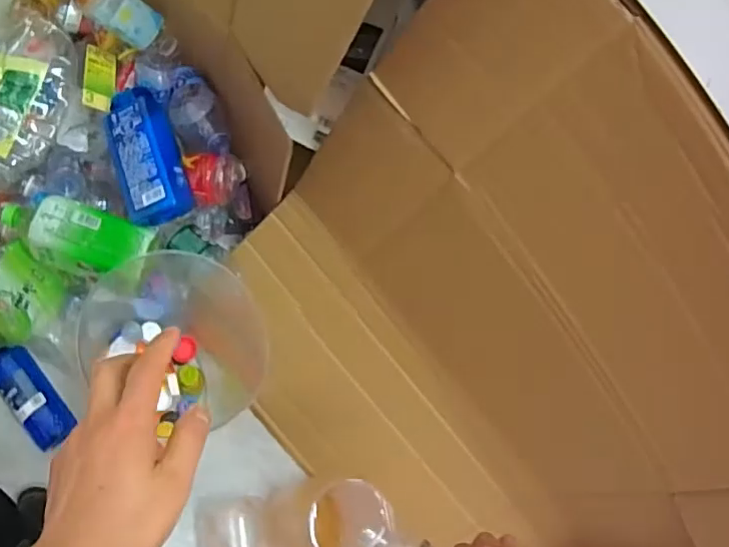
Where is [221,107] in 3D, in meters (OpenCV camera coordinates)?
(-0.192, -0.230, 0.806)

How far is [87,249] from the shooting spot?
27.23 inches

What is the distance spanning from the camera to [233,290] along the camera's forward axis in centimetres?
84.1

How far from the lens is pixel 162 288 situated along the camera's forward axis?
2.728 ft

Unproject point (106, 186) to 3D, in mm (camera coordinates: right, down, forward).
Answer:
(-358, -131, 803)

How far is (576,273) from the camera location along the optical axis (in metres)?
0.558

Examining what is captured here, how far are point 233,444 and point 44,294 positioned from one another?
36.6cm

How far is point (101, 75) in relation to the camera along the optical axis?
30.55 inches

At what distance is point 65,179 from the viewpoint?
2.433ft

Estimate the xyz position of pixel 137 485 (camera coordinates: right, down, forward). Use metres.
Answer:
(-0.120, 0.109, 0.295)

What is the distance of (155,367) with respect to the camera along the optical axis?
1.128 ft

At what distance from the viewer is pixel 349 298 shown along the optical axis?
0.837 metres

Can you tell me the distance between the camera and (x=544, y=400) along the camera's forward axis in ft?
2.293
